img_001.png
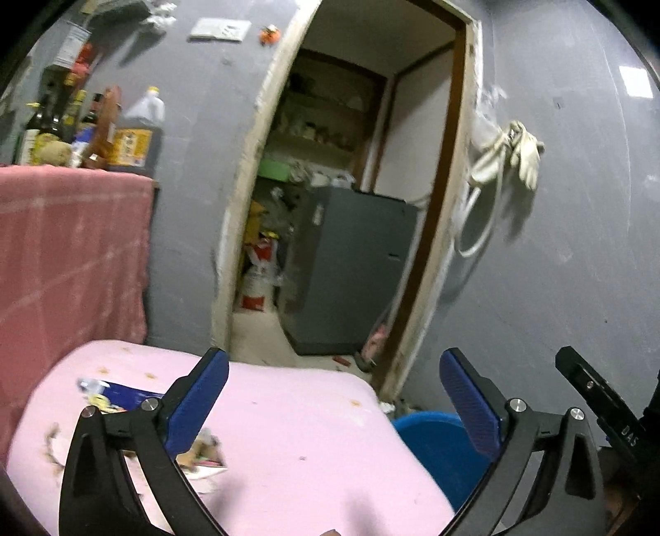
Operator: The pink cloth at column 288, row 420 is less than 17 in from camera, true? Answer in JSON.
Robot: {"value": true}
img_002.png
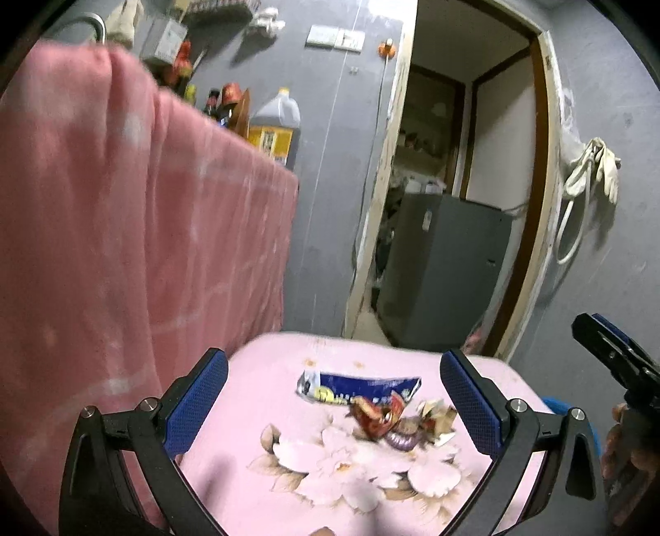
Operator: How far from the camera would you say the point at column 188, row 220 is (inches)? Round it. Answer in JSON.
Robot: {"value_in": 5}
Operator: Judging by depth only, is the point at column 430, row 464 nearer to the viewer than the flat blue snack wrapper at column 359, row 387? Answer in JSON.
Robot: {"value": true}
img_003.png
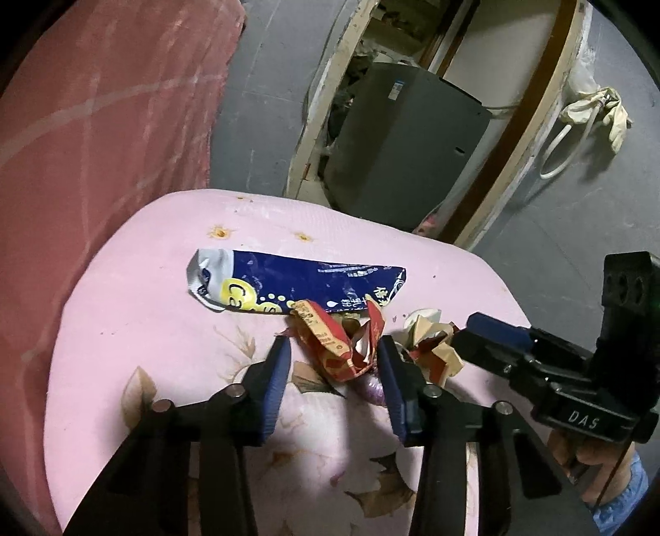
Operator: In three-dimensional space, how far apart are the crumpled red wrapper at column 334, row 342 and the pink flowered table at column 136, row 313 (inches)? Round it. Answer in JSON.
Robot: {"value_in": 4}
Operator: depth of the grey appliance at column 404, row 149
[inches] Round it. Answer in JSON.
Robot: {"value_in": 37}
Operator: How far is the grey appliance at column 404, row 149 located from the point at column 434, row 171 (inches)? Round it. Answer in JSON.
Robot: {"value_in": 8}
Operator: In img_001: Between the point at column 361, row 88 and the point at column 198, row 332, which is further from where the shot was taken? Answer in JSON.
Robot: {"value": "point at column 361, row 88"}
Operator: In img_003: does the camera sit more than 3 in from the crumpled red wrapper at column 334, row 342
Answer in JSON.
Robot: {"value": true}
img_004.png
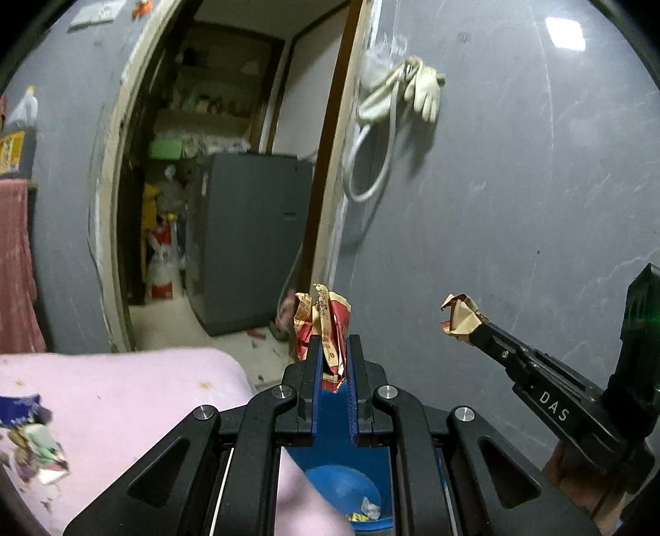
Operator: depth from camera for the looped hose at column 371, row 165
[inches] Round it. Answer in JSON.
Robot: {"value_in": 33}
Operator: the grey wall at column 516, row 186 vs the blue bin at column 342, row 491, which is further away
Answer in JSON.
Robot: {"value": "grey wall"}
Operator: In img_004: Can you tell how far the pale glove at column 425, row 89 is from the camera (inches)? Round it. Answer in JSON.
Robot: {"value_in": 21}
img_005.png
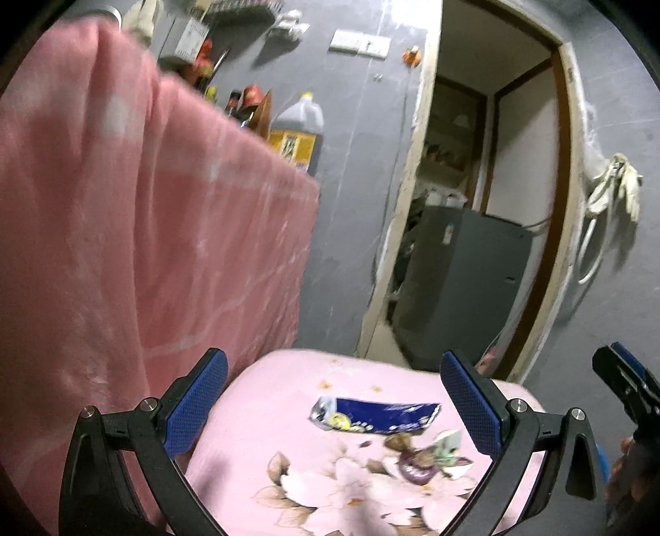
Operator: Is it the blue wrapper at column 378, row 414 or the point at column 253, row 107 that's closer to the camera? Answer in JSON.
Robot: {"value": "blue wrapper at column 378, row 414"}
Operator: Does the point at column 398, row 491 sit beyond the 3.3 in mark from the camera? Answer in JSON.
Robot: {"value": true}
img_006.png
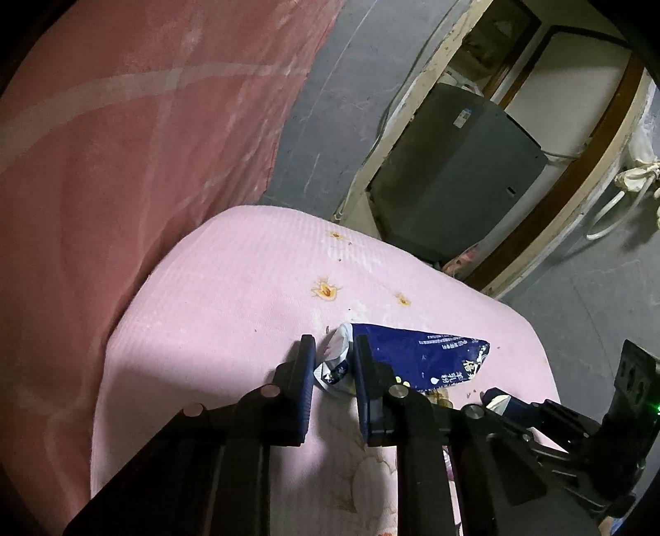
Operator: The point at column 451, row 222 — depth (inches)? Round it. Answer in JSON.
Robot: {"value_in": 43}
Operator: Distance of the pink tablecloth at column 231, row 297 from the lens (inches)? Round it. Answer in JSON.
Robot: {"value_in": 5}
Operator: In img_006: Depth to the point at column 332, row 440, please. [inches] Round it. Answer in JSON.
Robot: {"value_in": 4}
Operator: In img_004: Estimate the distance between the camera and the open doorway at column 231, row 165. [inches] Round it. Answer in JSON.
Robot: {"value_in": 35}
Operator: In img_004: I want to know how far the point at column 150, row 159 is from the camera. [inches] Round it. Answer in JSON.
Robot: {"value_in": 46}
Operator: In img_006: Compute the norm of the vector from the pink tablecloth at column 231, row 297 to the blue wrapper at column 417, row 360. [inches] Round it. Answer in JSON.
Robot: {"value_in": 5}
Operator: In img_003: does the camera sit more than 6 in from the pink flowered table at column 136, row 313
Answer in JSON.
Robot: {"value": false}
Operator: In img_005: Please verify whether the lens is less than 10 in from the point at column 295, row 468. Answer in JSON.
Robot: {"value": true}
